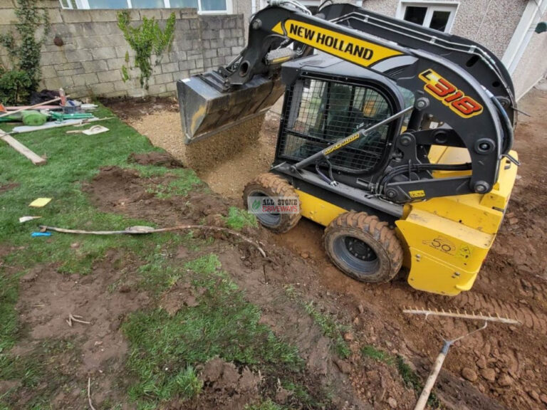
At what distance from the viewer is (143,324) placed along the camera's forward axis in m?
2.19

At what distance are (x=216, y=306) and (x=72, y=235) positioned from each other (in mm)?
1888

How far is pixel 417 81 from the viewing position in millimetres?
2275

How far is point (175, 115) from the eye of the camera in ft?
23.2

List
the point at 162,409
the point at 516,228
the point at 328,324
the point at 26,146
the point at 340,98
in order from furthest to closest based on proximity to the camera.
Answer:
the point at 26,146 → the point at 516,228 → the point at 340,98 → the point at 328,324 → the point at 162,409

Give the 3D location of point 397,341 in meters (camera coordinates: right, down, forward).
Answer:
(1.11, 1.22, 2.57)

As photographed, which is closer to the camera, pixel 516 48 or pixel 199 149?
pixel 199 149

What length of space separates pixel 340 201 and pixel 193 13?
23.6ft

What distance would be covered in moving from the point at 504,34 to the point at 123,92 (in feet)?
28.4

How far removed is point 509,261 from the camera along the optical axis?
353 centimetres

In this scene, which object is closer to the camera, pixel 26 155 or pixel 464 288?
pixel 464 288

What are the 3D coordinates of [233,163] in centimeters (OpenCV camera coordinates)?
(-71, -74, 512)

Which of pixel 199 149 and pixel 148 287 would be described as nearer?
pixel 148 287

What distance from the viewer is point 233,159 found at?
5.16 m

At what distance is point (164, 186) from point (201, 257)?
1.63 metres

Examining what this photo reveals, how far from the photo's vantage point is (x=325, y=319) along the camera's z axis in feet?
8.18

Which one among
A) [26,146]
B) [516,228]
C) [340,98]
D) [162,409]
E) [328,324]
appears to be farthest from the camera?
[26,146]

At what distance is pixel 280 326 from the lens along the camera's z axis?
231 cm

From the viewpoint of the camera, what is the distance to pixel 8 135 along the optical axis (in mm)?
5195

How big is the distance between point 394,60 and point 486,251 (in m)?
1.74

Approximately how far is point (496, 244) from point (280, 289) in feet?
10.1

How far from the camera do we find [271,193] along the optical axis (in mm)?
3562

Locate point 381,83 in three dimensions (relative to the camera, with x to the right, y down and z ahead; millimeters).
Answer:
(999, -1124, 2676)
